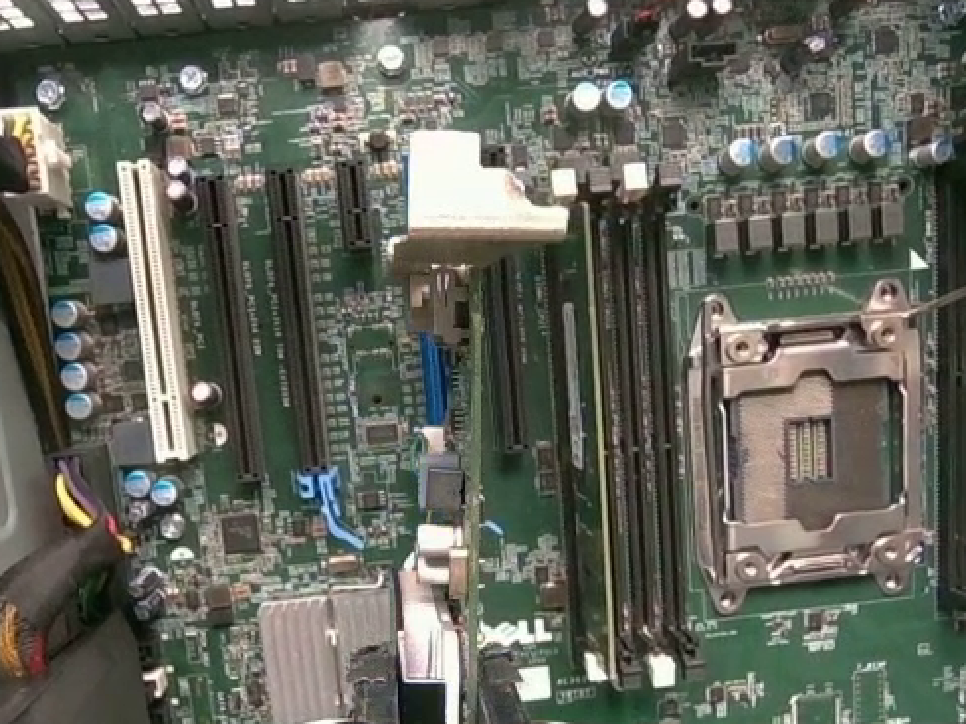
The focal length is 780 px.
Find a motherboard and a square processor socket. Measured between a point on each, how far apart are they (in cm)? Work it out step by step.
Motherboard: pixel (709, 475), depth ≈ 24.0 cm
Square processor socket: pixel (800, 406), depth ≈ 24.4 cm
Gap across the image ≈ 3.8 cm
Depth gap = 24.4 − 24.0 = 0.4 cm
Distance = √(gap across the image² + depth gap²) = √(3.8² + 0.4²) = 3.8 cm
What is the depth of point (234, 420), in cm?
23.2
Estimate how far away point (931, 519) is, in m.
0.254
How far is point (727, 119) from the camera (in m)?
0.235
